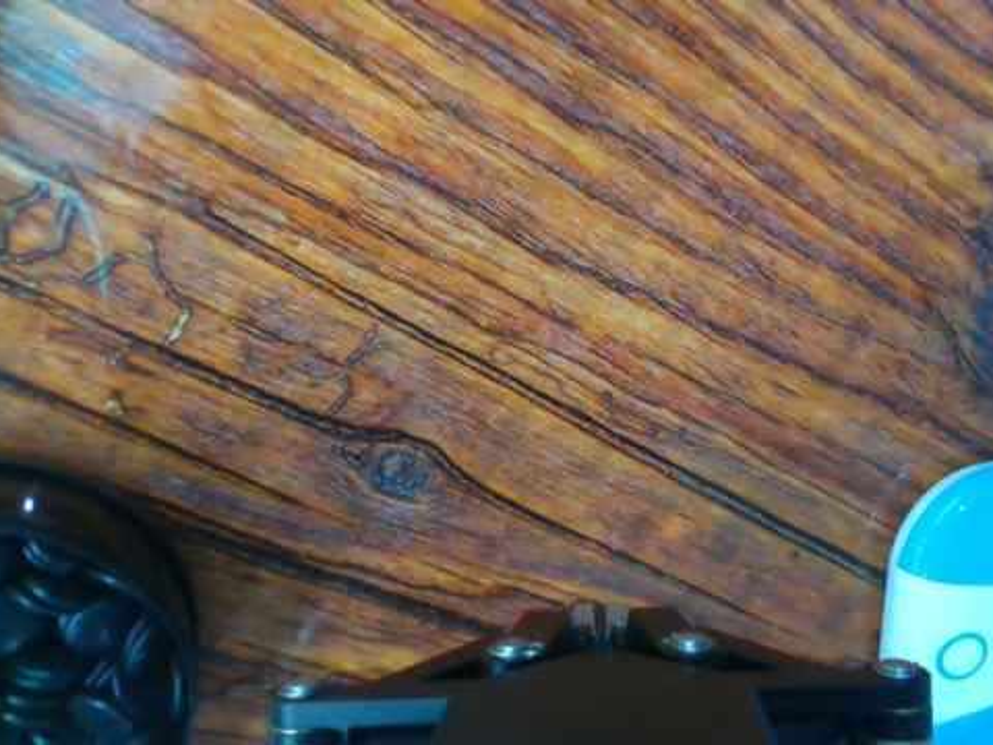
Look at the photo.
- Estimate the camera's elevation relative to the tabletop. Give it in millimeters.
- 318 millimeters
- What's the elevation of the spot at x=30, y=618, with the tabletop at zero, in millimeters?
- 43 millimeters
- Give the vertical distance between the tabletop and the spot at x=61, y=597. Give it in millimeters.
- 44 millimeters
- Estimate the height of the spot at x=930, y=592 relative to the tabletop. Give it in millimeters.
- 26 millimeters
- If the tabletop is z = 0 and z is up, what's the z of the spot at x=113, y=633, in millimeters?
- 46 millimeters
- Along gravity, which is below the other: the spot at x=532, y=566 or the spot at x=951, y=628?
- The spot at x=532, y=566
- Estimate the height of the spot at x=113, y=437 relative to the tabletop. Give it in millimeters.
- 0 millimeters
